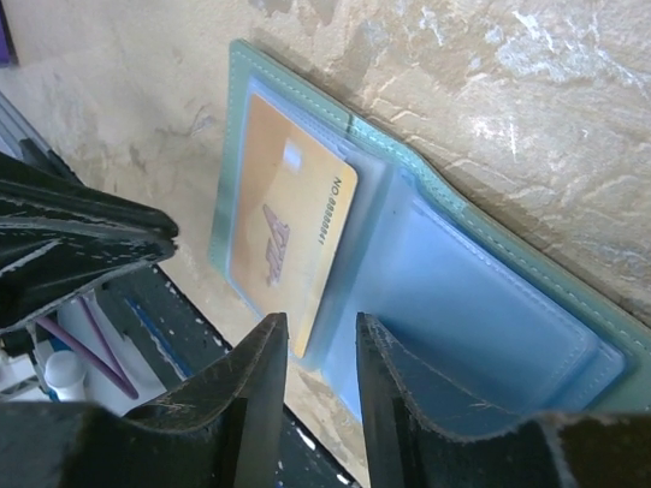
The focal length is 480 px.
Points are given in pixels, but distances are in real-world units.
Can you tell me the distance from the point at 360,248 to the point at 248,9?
9.2 centimetres

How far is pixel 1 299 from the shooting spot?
17.5 cm

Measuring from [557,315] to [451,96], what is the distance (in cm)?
5.7

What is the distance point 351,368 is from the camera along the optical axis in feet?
0.55

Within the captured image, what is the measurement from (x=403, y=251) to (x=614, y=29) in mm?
69

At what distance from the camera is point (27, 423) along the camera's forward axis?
0.105ft

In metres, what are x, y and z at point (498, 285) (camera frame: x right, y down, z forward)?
(0.042, 0.010, 0.113)

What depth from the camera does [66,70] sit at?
33.6cm

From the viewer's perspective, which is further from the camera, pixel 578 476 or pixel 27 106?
pixel 27 106

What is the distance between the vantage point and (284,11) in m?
0.15

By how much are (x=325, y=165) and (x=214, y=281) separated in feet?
0.43

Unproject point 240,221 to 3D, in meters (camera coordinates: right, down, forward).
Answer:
(-0.036, -0.009, 0.201)

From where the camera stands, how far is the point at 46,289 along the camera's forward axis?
0.18m

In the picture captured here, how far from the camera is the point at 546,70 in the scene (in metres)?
0.10

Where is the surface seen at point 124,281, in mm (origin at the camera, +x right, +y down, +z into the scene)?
(-160, 30, 374)

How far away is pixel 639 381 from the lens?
9.6cm

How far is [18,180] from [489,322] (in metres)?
0.15

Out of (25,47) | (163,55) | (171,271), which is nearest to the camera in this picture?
(163,55)

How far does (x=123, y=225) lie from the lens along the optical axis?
0.16m

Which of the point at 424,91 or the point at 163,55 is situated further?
the point at 163,55

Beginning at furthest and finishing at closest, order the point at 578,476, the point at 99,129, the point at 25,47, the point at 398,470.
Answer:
the point at 25,47
the point at 99,129
the point at 398,470
the point at 578,476

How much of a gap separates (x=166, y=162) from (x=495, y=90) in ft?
0.63

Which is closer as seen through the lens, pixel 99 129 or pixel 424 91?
pixel 424 91
